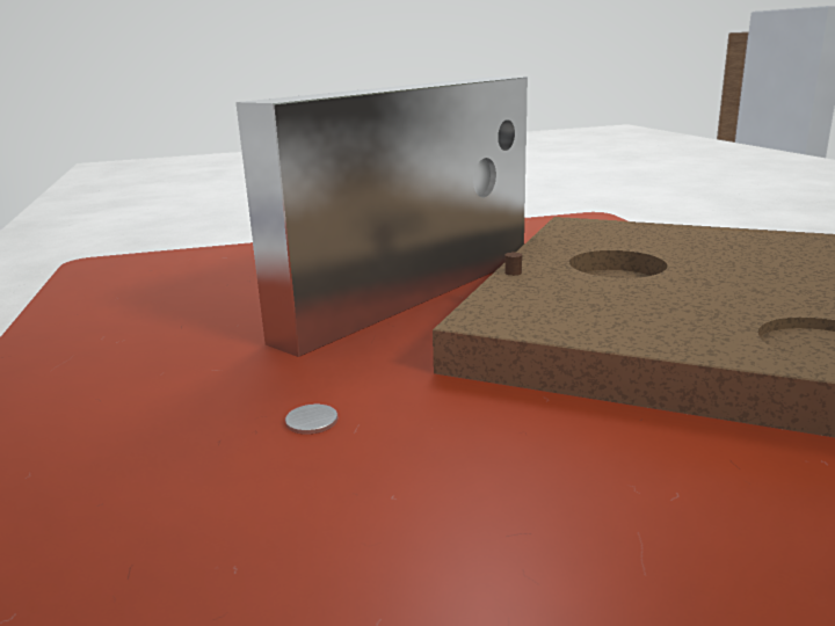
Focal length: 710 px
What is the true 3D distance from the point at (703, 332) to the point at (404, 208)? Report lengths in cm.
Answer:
about 14.7 cm
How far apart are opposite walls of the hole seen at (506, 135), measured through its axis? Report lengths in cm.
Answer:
about 1.7 cm
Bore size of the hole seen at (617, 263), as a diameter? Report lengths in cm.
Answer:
about 4.7 cm
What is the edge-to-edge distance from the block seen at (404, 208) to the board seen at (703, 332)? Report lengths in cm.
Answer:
about 0.9 cm
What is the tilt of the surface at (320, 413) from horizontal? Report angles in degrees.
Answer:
about 0 deg
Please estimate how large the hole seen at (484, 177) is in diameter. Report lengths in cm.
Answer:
about 2.1 cm
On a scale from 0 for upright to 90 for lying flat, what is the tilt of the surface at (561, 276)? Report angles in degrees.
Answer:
about 90 deg
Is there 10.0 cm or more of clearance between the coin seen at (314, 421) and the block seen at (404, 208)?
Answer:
no
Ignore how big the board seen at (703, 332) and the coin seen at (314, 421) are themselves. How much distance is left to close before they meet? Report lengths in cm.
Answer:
about 4.8 cm
